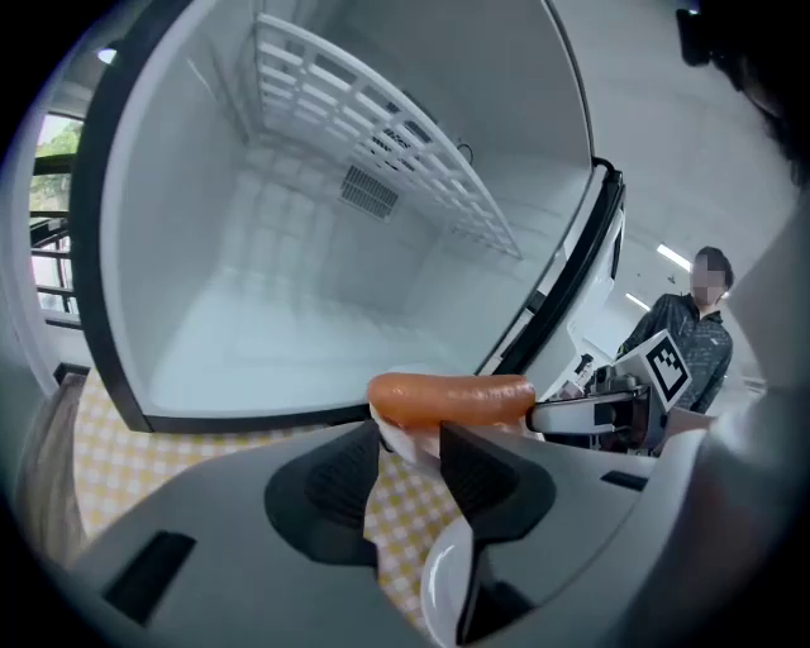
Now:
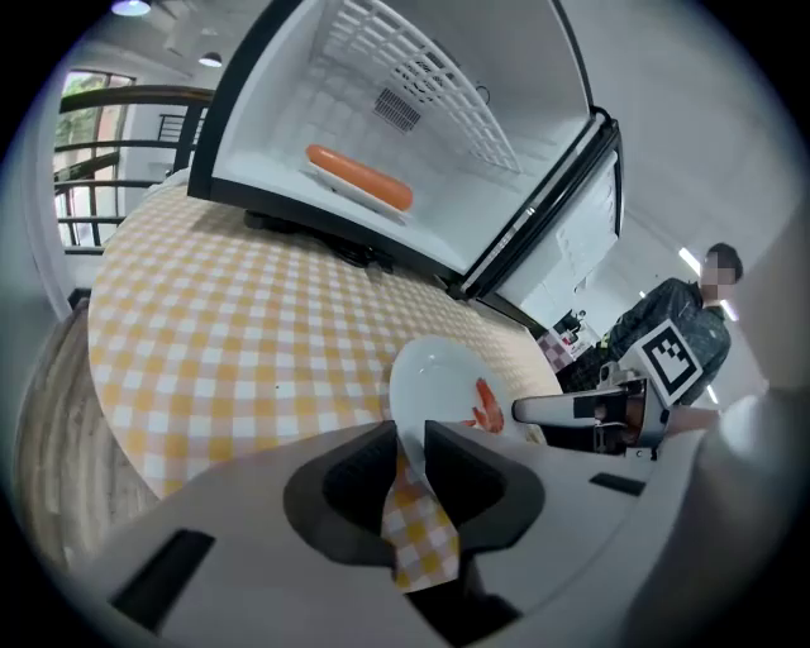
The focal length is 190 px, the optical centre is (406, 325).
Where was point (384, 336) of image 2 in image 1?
[398, 537]
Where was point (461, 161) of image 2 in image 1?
[447, 241]
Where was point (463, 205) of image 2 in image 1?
[457, 299]
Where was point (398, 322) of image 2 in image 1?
[408, 505]
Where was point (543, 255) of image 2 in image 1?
[552, 352]
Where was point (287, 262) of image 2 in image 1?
hidden
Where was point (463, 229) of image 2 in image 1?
[461, 330]
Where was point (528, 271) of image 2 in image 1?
[537, 371]
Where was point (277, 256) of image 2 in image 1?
hidden
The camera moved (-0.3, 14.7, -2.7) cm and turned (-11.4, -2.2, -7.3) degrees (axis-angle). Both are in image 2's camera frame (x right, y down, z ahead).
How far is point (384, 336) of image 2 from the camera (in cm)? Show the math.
Match in image 1: (398, 537)
Lens distortion: too large to triangulate
Depth ≈ 17.6 cm
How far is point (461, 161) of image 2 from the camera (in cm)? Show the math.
Match in image 1: (447, 241)
Lens distortion: too large to triangulate
Depth ≈ 34.6 cm
